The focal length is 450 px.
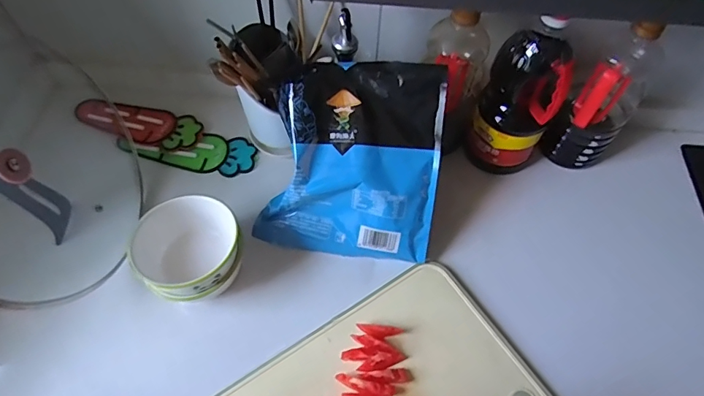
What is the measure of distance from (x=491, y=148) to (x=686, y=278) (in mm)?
402

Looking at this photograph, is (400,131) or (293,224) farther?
(293,224)

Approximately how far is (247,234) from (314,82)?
24.4 centimetres

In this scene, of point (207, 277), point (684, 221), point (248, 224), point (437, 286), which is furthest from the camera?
point (684, 221)

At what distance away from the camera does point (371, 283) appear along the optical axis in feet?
2.082

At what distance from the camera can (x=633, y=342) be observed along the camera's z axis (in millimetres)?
788

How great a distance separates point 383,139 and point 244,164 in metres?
0.256

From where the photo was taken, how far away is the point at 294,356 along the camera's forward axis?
22.77 inches

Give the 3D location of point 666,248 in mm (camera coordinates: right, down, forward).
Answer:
(542, 86, 780)

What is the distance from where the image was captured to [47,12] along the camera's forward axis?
28.32 inches

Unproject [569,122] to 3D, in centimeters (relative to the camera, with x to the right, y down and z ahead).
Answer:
(32.6, -11.4, 68.0)

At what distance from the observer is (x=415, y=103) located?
0.579 metres

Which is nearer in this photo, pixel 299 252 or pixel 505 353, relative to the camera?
pixel 505 353

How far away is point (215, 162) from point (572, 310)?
2.408 feet

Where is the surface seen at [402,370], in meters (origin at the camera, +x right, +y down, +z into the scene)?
(0.061, 0.211, 0.552)

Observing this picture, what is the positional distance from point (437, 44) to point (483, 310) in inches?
14.21

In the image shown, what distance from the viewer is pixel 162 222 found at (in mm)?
596

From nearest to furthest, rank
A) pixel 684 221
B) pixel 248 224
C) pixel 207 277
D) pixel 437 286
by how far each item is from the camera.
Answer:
1. pixel 207 277
2. pixel 437 286
3. pixel 248 224
4. pixel 684 221

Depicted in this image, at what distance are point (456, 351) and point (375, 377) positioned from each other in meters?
0.114

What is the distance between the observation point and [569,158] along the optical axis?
716 millimetres

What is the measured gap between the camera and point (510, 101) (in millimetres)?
622

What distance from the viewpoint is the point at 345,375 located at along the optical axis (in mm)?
553
